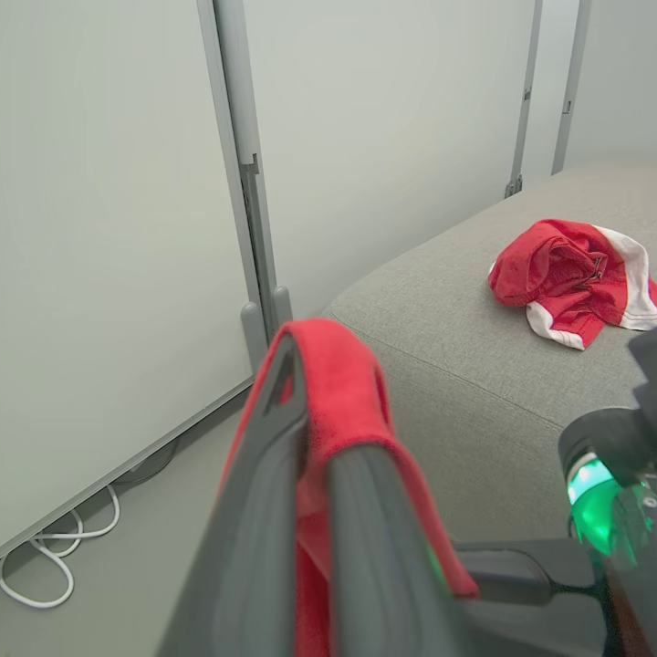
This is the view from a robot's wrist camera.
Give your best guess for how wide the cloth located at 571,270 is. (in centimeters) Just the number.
14.8
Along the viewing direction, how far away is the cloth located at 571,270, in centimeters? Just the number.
48.4
